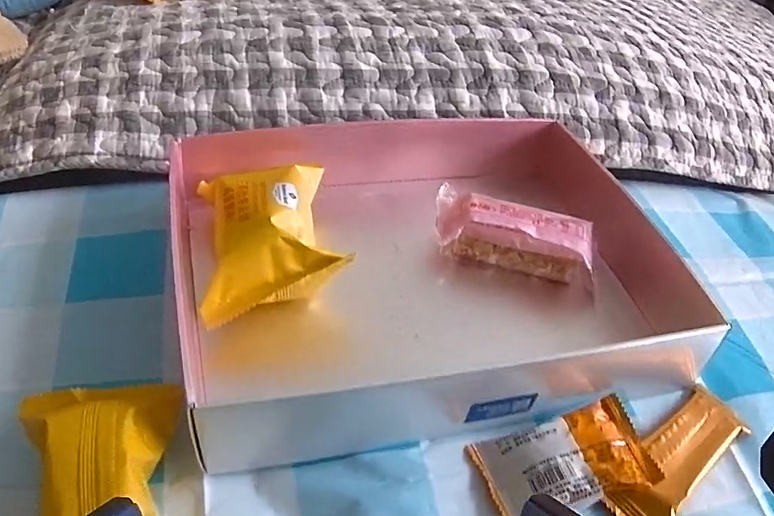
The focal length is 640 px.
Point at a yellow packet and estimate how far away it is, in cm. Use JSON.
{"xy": [263, 243], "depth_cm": 28.6}
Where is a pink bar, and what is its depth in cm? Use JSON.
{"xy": [515, 235], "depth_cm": 32.3}
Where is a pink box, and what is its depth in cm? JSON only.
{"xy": [663, 264], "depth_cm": 30.7}
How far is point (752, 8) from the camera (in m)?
0.745
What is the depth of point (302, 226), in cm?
30.1
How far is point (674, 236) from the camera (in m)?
0.385
